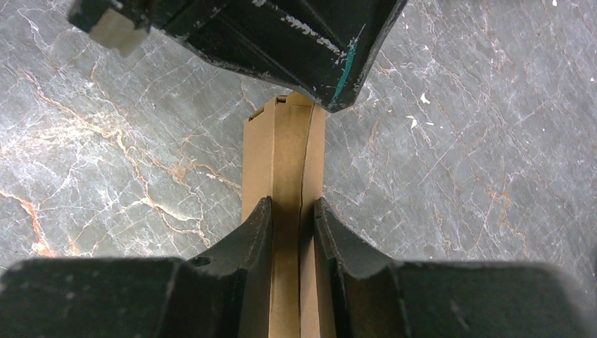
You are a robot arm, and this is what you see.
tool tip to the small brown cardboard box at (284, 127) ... 38 millimetres
